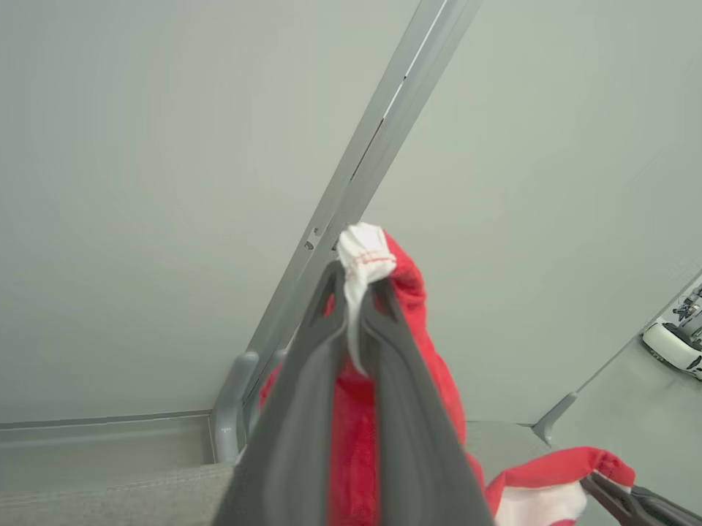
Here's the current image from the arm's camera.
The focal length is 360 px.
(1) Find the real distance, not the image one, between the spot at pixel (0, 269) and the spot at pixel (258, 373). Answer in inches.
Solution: 16.2 inches
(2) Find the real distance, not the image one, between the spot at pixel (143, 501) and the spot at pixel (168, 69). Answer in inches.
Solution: 15.3 inches
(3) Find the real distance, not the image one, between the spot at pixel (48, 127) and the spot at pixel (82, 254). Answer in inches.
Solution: 5.9 inches
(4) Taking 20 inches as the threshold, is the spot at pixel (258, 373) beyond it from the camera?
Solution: Yes
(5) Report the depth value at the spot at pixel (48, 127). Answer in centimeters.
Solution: 32.2 centimeters
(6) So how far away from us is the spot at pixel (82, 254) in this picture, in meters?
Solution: 0.407 meters
